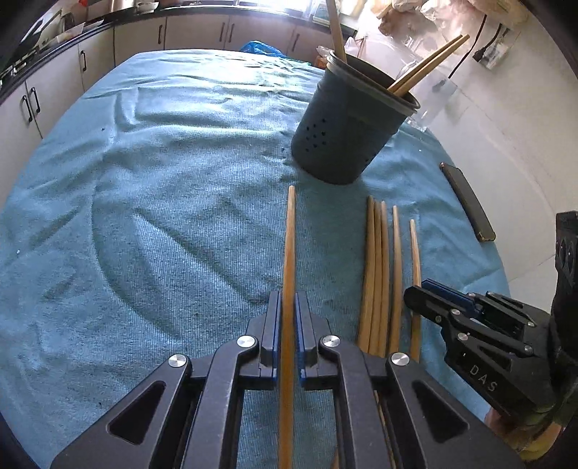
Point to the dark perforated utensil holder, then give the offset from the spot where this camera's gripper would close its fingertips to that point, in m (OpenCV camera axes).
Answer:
(346, 133), offset (0.044, -0.113, 0.015)

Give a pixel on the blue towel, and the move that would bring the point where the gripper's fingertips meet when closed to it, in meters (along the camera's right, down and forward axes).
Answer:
[145,216], offset (-0.095, -0.051, -0.004)

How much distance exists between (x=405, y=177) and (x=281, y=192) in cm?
17.9

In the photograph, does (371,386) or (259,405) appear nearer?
(371,386)

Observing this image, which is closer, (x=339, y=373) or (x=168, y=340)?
(x=339, y=373)

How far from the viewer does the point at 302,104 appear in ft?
0.849

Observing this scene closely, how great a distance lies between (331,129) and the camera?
0.488ft

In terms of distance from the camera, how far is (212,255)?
13.0 centimetres

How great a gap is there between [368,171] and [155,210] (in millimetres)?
208

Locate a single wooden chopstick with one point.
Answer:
[289, 252]

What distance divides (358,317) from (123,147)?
0.237 metres

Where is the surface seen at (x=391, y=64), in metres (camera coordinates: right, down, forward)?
(0.441, -0.746, 0.642)

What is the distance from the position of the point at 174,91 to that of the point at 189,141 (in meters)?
0.118

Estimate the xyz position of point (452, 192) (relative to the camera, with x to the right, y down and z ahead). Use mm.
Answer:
(276, -81, 290)

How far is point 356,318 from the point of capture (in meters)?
0.138

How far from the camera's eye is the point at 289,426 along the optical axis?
0.282 feet

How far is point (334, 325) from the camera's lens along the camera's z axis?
131 millimetres

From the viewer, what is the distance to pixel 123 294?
0.100 m

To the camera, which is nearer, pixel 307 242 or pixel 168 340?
pixel 168 340

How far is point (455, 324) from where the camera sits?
100 mm
